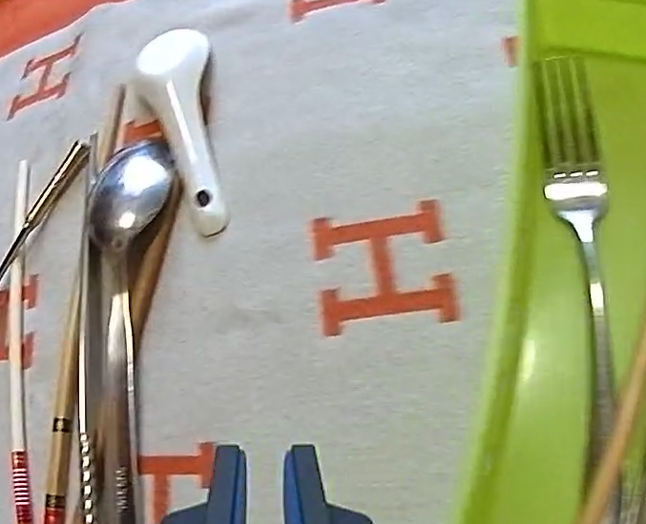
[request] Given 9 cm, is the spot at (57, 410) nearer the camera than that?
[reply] no
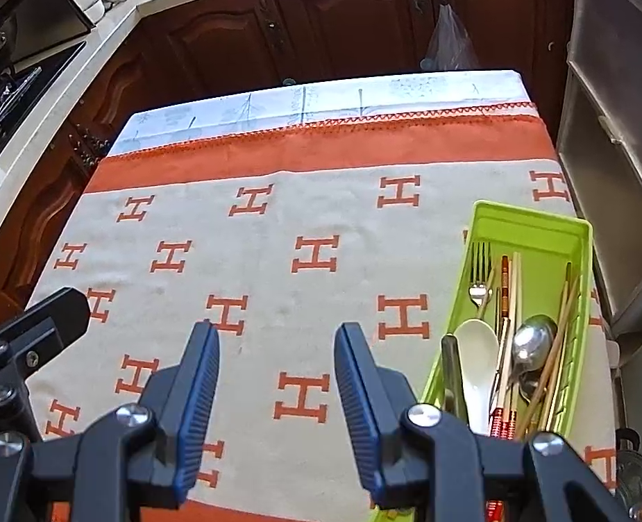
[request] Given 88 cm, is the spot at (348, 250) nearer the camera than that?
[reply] yes
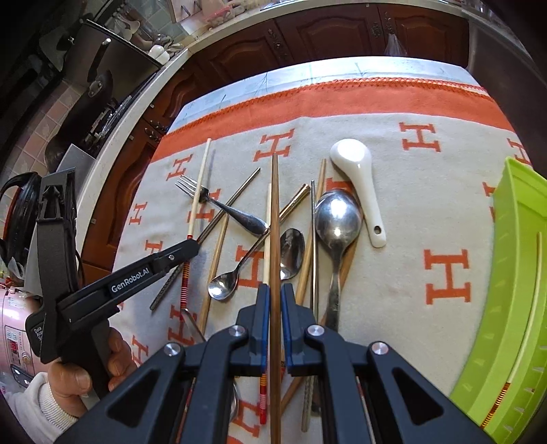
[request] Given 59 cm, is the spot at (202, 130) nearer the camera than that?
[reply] yes
